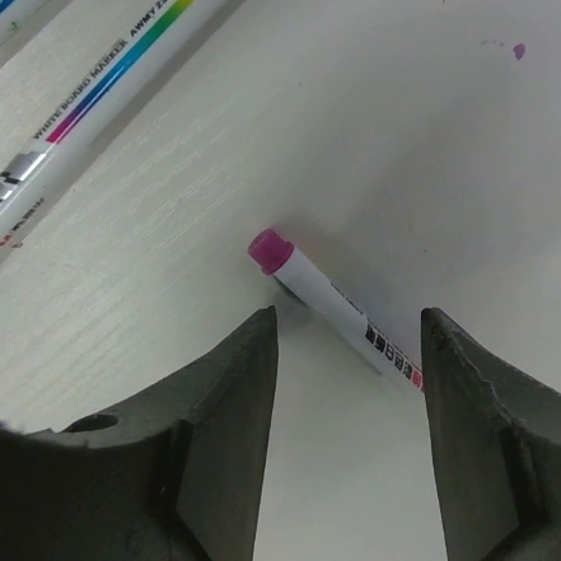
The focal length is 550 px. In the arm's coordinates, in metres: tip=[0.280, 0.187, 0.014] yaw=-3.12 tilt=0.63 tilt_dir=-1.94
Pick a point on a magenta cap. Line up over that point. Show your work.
Magenta cap: pixel (271, 249)
Where the gripper would land: (347, 319)
Gap right in the image ~ -0.020 m
Gap up in the image ~ 0.021 m
Image right, in the arm's axes = (cos(yaw), sin(yaw)) = (cos(-3.12), sin(-3.12)) = (-1.000, -0.022)
Image up, in the arm's axes = (-sin(yaw), cos(yaw)) = (0.022, -1.000)
Move = gap right * image right + gap up * image up = -0.020 * (-1.000, -0.022) + 0.021 * (0.022, -1.000) = (0.020, -0.021) m
Target = tip + move = (0.280, 0.187) + (0.020, -0.021) = (0.300, 0.166) m
Distance to move = sqrt(0.020**2 + (-0.021)**2) = 0.029 m
Lined up before the move (within 0.02 m)? 0.029 >= 0.02, so no
